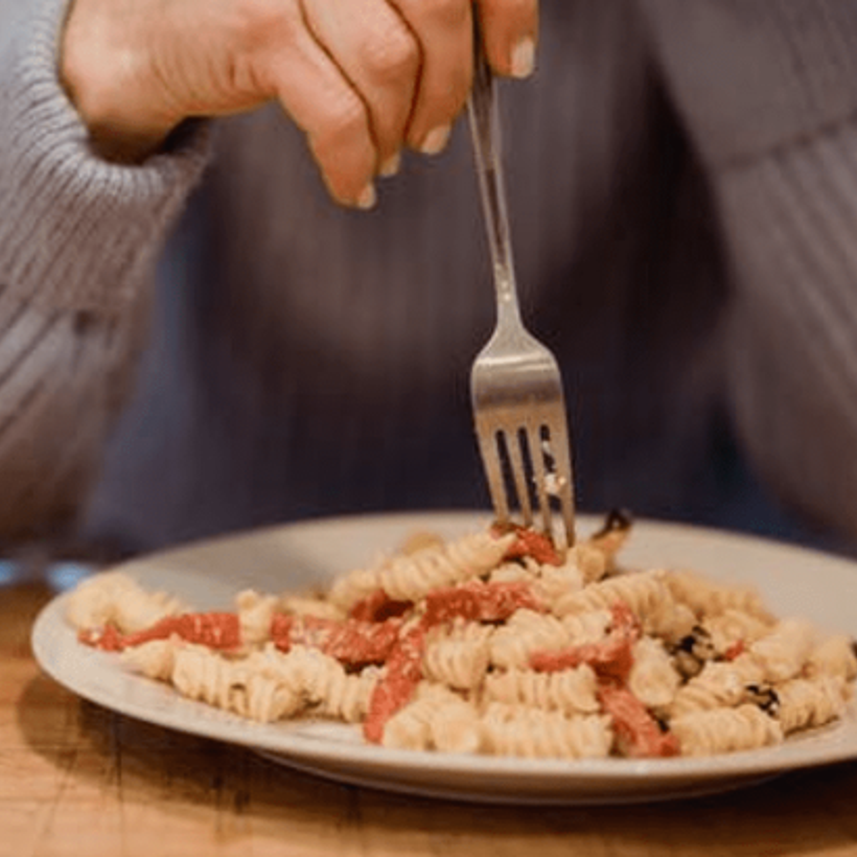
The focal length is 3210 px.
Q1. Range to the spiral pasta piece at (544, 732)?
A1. about 76.8 centimetres

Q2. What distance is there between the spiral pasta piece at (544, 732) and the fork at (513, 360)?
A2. about 13.1 centimetres

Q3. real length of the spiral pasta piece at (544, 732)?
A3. about 3.2 centimetres

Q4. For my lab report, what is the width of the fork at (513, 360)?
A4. about 2.2 centimetres

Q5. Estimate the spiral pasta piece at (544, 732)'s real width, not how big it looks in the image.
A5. about 1.1 centimetres

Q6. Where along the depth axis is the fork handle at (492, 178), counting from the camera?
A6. about 85.3 centimetres

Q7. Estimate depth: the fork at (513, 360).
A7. about 86.2 centimetres

